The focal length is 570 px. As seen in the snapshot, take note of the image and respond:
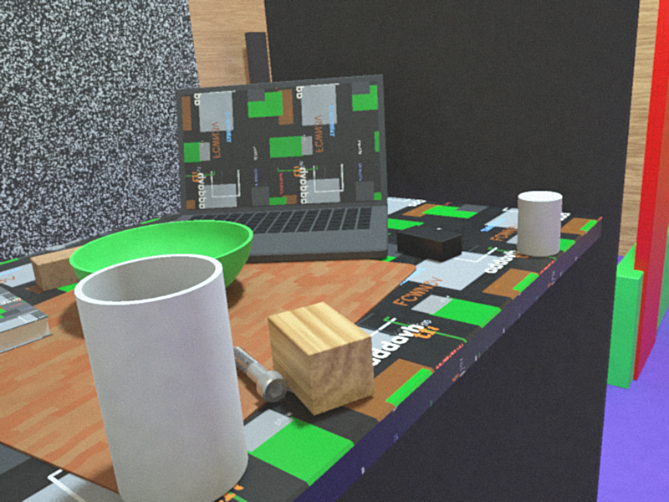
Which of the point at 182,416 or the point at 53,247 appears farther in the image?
the point at 53,247

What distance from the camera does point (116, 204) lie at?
1.04 meters

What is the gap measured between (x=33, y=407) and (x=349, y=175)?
0.54 m

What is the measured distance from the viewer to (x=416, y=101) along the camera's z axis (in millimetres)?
909

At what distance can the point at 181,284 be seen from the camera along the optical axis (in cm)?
31.7

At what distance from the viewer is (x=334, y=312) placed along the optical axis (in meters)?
0.40

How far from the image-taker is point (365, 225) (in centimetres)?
72.4

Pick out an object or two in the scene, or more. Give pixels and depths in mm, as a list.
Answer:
- block [322,356]: 347 mm
- mug [165,376]: 261 mm
- bolt [264,379]: 368 mm
- cylinder [538,223]: 599 mm

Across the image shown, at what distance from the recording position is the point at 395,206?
874 mm

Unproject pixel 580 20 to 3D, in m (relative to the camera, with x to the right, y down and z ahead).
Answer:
(0.317, -0.297, 0.735)

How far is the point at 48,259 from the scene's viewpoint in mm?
618

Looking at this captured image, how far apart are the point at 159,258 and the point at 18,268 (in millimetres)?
484

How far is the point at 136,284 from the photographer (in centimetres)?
31.1

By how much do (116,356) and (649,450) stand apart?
6.077 feet

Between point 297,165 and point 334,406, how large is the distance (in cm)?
52.6

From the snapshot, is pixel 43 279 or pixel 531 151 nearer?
pixel 43 279

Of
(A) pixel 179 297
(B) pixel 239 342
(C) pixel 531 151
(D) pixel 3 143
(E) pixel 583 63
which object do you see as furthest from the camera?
(D) pixel 3 143

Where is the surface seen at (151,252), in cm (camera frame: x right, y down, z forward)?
(-19.8, 0.1, 61.7)
